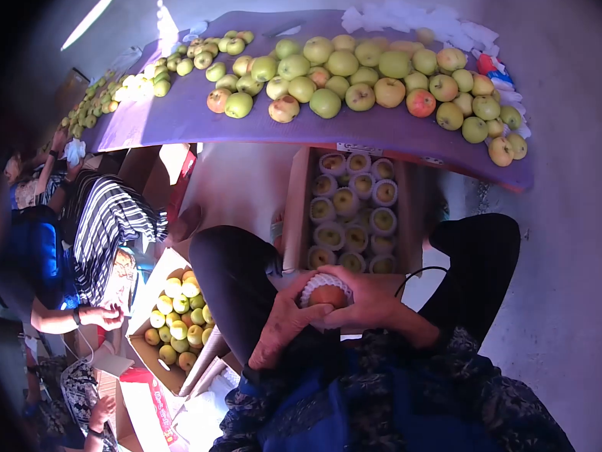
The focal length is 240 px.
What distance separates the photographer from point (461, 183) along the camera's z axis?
81.6cm

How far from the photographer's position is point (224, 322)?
38.2 cm

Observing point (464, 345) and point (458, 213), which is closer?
point (464, 345)

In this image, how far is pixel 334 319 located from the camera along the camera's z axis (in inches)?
12.44

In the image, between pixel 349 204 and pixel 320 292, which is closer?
pixel 320 292

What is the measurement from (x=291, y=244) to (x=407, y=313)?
0.392 metres

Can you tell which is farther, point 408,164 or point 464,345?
point 408,164

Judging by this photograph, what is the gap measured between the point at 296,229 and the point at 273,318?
1.049 ft

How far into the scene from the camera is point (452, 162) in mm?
427

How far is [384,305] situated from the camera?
284 millimetres

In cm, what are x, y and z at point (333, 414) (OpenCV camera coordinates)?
(2.4, 17.6, 16.8)

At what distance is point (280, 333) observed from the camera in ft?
1.024

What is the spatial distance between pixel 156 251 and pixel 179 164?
0.428 meters

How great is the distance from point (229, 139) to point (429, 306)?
22.75 inches

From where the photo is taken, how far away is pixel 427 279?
77.7cm

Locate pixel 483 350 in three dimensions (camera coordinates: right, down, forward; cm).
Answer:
(51.9, 36.6, 46.2)

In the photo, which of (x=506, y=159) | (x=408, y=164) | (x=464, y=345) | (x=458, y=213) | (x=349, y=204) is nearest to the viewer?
(x=464, y=345)

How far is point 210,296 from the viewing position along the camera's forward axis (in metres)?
0.384

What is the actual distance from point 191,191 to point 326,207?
0.680m

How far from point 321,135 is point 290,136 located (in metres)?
0.067

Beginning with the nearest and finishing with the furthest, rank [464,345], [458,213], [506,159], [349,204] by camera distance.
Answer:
[464,345] → [506,159] → [349,204] → [458,213]

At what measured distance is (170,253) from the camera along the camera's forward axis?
670 millimetres

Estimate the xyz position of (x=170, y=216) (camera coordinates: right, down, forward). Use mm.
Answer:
(-574, -44, 925)
